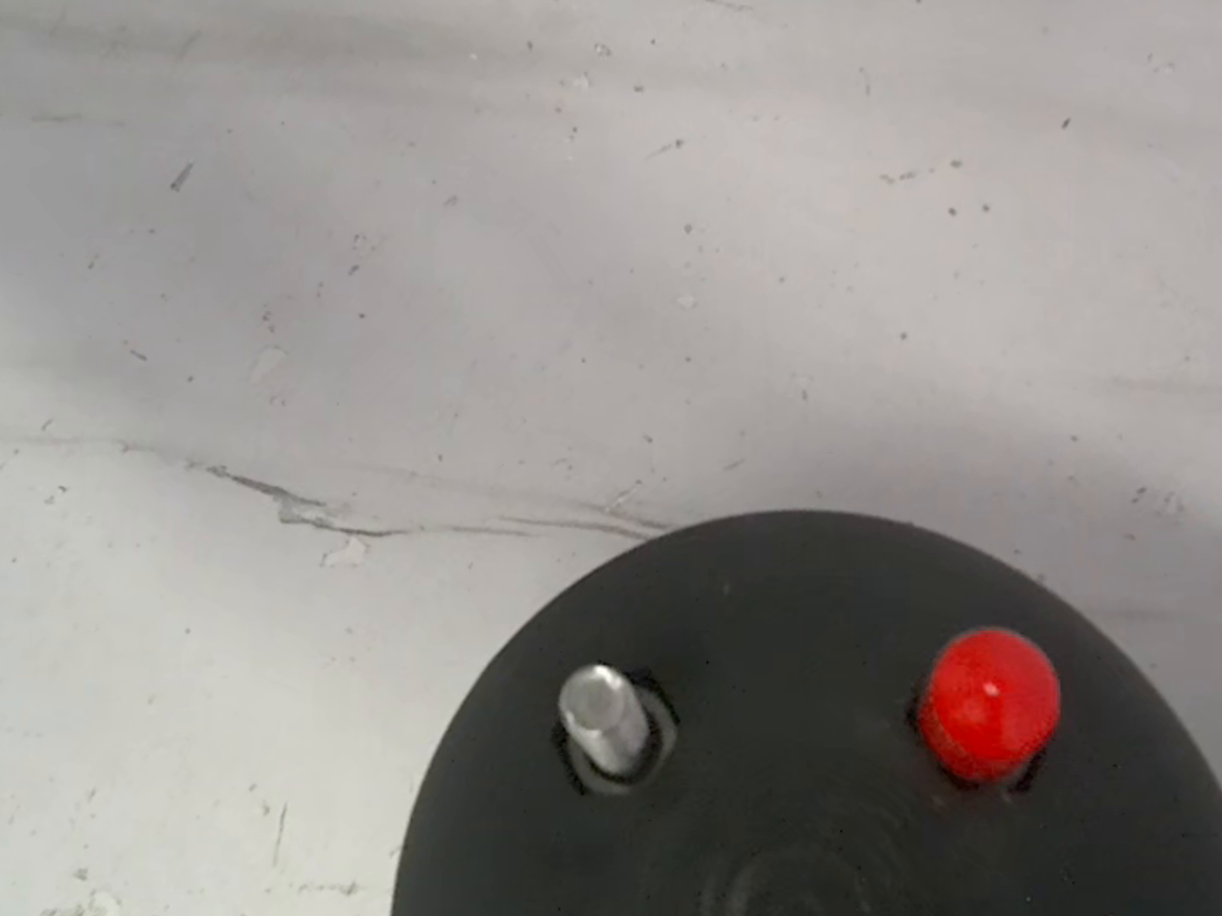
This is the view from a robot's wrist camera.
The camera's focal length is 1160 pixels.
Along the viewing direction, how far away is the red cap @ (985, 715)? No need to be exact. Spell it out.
eleven centimetres
